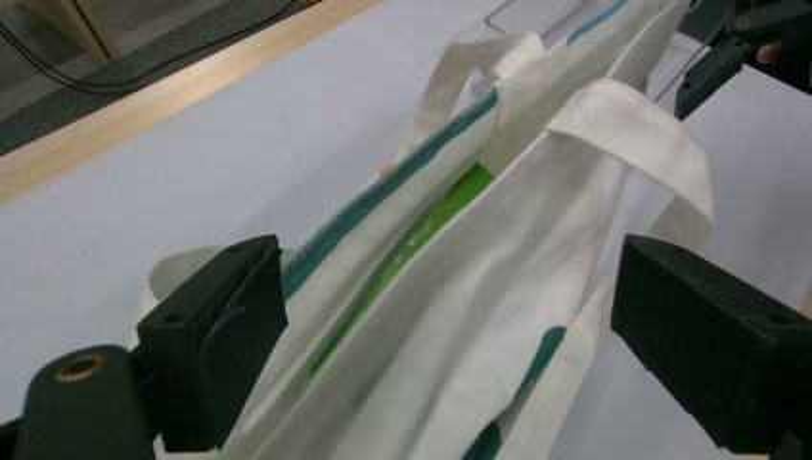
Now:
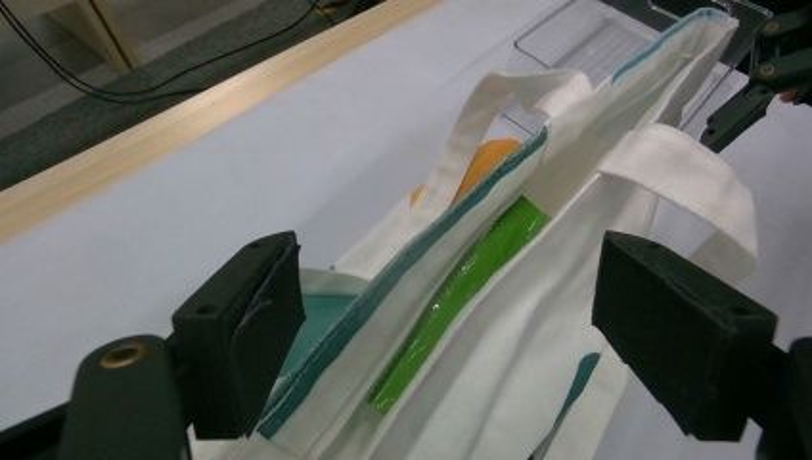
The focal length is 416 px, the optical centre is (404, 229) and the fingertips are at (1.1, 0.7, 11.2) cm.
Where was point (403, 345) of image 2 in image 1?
[346, 314]
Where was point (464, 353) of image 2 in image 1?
[409, 320]
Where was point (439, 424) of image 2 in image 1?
[384, 393]
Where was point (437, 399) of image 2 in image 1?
[381, 367]
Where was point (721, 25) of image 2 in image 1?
out of view
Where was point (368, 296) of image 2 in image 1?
[302, 258]
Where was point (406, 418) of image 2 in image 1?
[343, 384]
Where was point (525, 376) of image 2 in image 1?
[485, 349]
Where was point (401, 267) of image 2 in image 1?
[339, 231]
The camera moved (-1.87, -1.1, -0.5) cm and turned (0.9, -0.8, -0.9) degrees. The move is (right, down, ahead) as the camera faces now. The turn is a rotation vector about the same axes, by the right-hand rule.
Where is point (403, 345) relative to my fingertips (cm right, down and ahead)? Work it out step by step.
Match in image 1: (346, 314)
Lens distortion: small
Corrected for the turn = (346, 314) rotated by (-0.9, 0.8, 0.9) degrees = (350, 320)
Disparity in x = 350 - 403 = -53 px
Pixels from centre = 350 - 404 = -54 px
Depth = (focal length * move right - pixels from centre * move ahead) / disparity = (416 * (-1.87) - (-54) * (-0.5)) / (-53) = (-777.92 - 27) / (-53) = -804.92 / (-53) = 15.2 cm
Right of the camera = (x - centre x) * depth / focal length = (403 - 404) * 15.2 / 416 = 0.0 cm
Down from the camera = (y - centre y) * depth / focal length = (345 - 229) * 15.2 / 416 = 4.2 cm
From the fingertips = (right, down, depth) - fingertips = (0.0, 4.2, 15.2) - (1.1, 0.7, 11.2) = (-1.1, 3.5, 4.0) cm
Is that point where the fingertips would close? no
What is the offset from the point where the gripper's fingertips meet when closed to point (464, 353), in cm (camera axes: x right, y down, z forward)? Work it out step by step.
Match in image 1: (409, 320)
Lens distortion: small
Corrected for the turn = (409, 320) rotated by (-0.9, 0.8, 0.9) degrees = (413, 327)
Disparity in x = 413 - 464 = -51 px
Pixels from centre = 413 - 404 = 9 px
Depth = (focal length * move right - pixels from centre * move ahead) / disparity = (416 * (-1.87) - 9 * (-0.5)) / (-51) = (-777.92 - (-4.5)) / (-51) = -773.42 / (-51) = 15.2 cm
Right of the camera = (x - centre x) * depth / focal length = (464 - 404) * 15.2 / 416 = 2.2 cm
Down from the camera = (y - centre y) * depth / focal length = (353 - 229) * 15.2 / 416 = 4.5 cm
From the fingertips = (right, down, depth) - fingertips = (2.2, 4.5, 15.2) - (1.1, 0.7, 11.2) = (1.1, 3.8, 4.0) cm
Is that point where the fingertips would close? no
